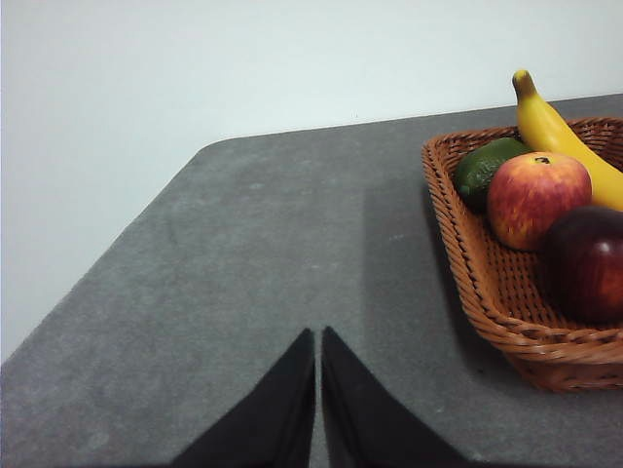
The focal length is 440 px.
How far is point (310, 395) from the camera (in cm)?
10.5
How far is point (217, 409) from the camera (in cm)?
26.7
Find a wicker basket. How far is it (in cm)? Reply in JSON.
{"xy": [477, 283], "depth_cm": 23.9}
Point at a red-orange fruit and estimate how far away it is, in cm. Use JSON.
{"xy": [535, 198], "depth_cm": 30.7}
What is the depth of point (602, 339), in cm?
19.8
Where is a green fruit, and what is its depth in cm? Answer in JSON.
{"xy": [489, 169], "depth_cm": 37.0}
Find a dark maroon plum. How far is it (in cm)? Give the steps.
Location: (586, 264)
Opposite edges: (584, 207), (584, 321)
Span in the image = 321 - 207 = 114 px
True span ≈ 6.9 cm
Depth = focal length × true span / span in the image = 440 × 6.9 / 114 = 26.6 cm
